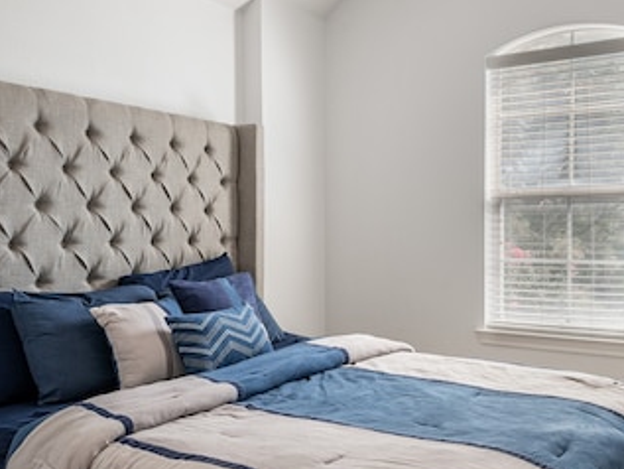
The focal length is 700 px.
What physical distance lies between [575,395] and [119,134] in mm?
2077

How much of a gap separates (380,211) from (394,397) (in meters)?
1.97

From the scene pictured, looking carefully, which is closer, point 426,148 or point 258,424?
point 258,424

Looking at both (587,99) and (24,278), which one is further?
(587,99)

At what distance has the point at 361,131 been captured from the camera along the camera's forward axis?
408 cm

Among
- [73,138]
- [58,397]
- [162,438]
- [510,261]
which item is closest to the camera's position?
[162,438]

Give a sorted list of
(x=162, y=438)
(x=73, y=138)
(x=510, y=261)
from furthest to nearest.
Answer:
(x=510, y=261), (x=73, y=138), (x=162, y=438)

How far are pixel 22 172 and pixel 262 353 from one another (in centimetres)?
110

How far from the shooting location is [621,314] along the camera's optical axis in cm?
324

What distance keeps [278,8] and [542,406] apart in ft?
8.91

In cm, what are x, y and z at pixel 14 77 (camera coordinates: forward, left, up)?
(279, 112, 59)

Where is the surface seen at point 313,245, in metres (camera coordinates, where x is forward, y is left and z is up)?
(4.15, -0.02, -0.07)

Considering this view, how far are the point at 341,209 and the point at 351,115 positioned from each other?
1.83 ft

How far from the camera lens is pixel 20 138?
8.74 feet

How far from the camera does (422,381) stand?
7.61 ft

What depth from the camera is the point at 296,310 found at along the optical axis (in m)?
4.02

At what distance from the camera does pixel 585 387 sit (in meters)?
2.17

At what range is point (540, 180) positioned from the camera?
348 centimetres

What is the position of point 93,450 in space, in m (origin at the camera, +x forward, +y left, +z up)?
(1.71, 0.52, -0.52)

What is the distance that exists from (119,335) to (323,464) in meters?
1.11

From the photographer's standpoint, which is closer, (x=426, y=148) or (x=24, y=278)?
(x=24, y=278)

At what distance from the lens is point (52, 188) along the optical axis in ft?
9.08

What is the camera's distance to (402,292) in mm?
3914
